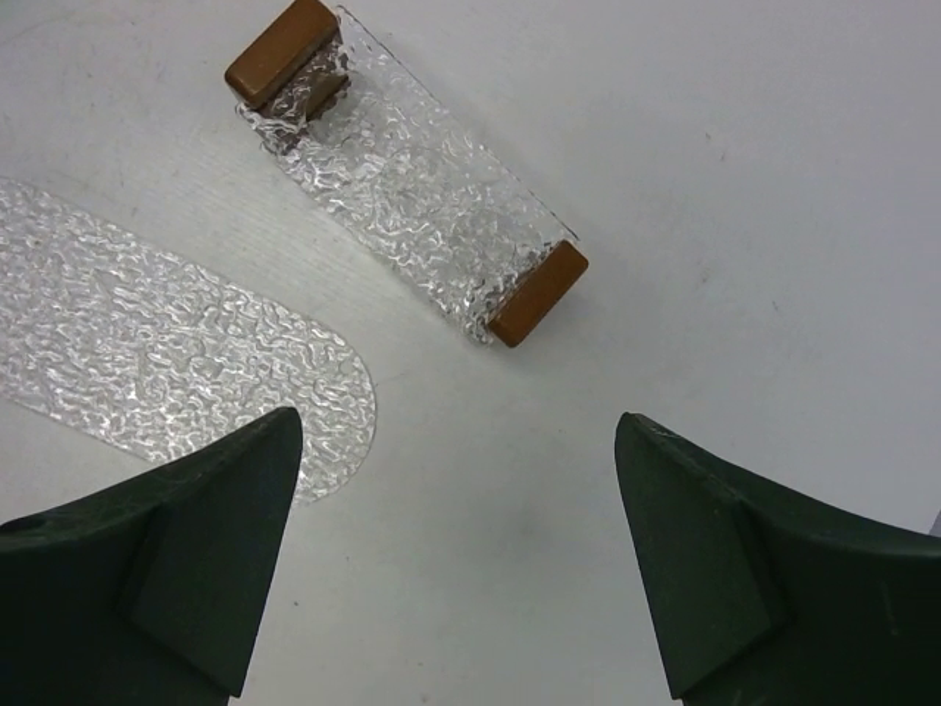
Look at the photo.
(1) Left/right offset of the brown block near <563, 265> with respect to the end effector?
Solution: 51mm to the right
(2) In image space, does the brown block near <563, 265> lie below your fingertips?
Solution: no
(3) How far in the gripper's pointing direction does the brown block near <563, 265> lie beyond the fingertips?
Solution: 135mm
